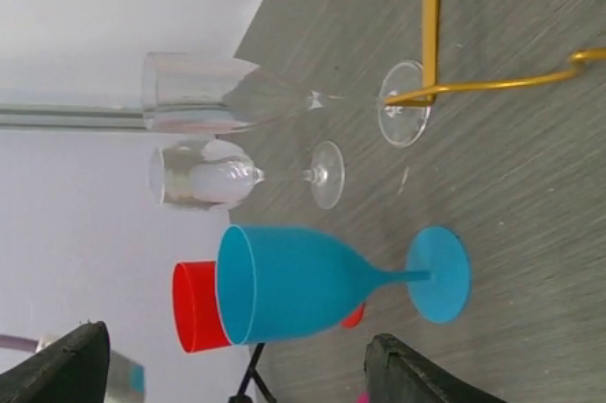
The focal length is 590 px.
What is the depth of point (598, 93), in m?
0.319
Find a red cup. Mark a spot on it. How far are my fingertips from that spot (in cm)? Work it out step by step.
Where the fingertips would meet: at (233, 346), depth: about 14.9 cm
Red cup: at (196, 297), depth: about 50.1 cm
Forward = object depth - fingertip depth = 50.1 - 14.9 = 35.2 cm
Right of the fingertips: about -3.8 cm
Down from the fingertips: about -0.2 cm
Straight-line distance = sqrt(forward^2 + right^2 + down^2) = sqrt(35.2^2 + (-3.8)^2 + (-0.2)^2) = 35.4 cm
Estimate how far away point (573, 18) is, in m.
0.331
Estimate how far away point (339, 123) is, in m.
0.579
